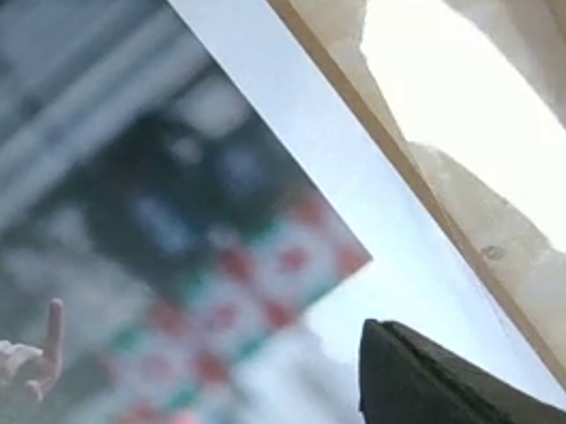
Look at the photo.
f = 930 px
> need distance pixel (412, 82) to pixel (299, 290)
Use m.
0.056
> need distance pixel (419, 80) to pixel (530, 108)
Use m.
0.028
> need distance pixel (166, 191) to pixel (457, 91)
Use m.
0.072
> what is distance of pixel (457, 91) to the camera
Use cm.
23.0
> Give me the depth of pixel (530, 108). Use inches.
9.2
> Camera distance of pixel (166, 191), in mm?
219
